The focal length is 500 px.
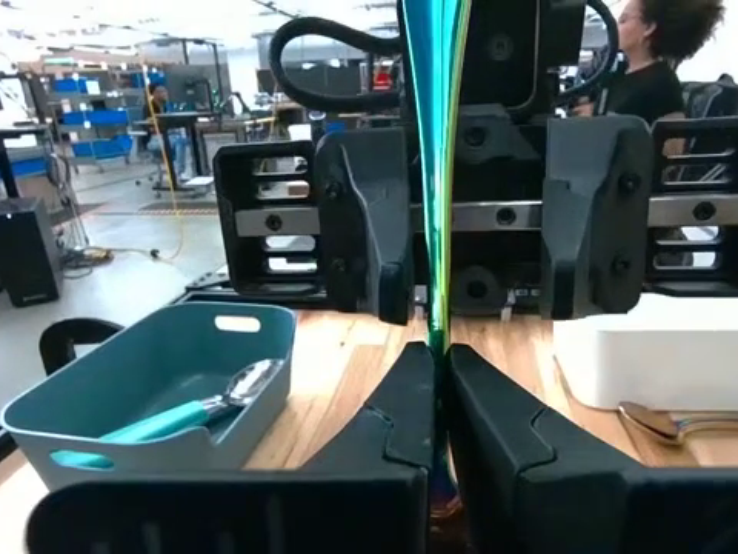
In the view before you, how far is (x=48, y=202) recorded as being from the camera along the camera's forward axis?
4062 mm

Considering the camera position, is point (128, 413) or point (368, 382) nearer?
point (128, 413)

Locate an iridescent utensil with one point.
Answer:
[438,170]

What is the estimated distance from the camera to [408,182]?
14.2 centimetres

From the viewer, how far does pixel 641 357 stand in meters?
0.40

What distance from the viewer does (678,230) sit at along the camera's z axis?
0.16 metres

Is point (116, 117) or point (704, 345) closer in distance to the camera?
point (704, 345)

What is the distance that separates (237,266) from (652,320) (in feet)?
1.57

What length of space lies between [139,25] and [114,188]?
5.565 feet

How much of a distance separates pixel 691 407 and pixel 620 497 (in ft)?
1.50

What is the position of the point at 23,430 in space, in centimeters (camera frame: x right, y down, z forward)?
(-21.0, 9.3, 31.2)

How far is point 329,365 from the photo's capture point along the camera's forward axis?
1.713 feet

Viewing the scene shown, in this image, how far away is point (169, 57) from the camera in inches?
197.56

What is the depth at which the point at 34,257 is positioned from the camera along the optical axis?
3134 millimetres

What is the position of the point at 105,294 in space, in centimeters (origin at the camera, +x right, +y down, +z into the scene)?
(-166.2, 11.2, 322.9)

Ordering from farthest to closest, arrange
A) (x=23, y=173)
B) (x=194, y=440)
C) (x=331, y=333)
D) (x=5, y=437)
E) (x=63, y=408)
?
(x=23, y=173) > (x=331, y=333) > (x=5, y=437) > (x=63, y=408) > (x=194, y=440)

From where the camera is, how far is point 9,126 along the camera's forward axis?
12.099ft

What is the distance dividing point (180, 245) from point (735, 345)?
4.01 metres
